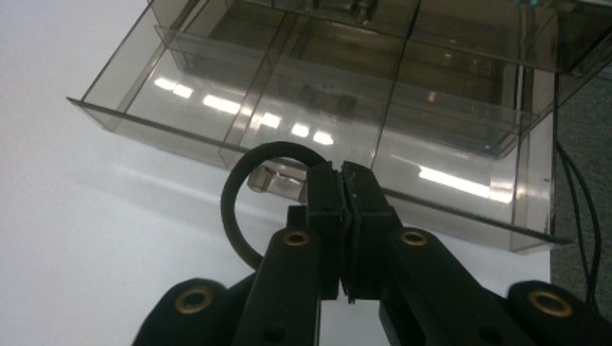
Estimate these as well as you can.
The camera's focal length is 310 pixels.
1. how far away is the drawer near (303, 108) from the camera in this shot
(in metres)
Approx. 0.221 metres
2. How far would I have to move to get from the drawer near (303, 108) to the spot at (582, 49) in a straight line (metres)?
Approx. 0.148 metres
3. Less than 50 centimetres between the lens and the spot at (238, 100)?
Yes
